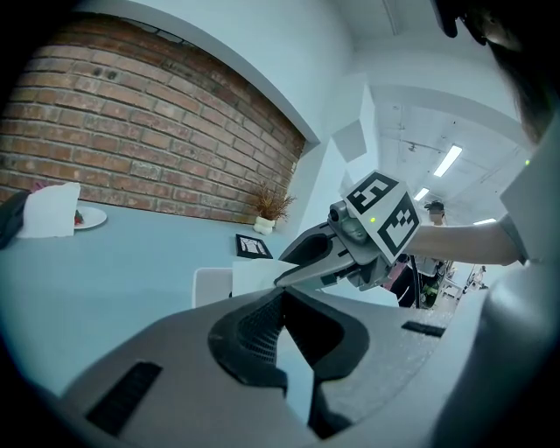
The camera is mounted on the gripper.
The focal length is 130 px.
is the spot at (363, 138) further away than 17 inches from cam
yes
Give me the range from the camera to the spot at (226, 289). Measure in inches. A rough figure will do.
7 inches
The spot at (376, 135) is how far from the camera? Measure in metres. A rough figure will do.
1.89 metres
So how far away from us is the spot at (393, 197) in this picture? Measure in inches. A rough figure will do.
4 inches
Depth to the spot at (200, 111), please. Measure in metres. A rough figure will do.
0.39 metres
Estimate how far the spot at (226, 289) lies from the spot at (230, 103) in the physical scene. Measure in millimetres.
705 millimetres
